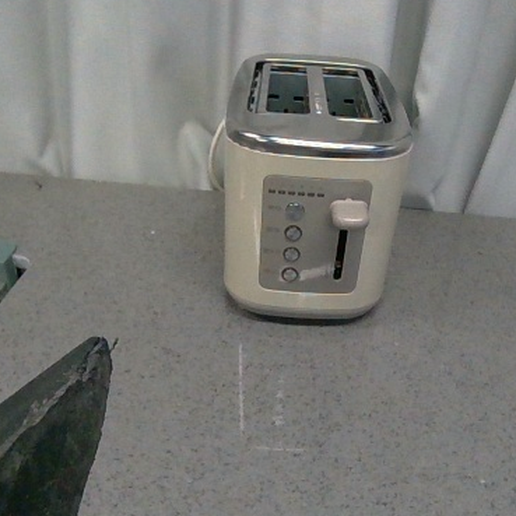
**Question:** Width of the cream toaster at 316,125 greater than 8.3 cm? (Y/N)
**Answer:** Y.

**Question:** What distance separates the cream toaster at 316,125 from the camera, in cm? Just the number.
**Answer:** 43.7

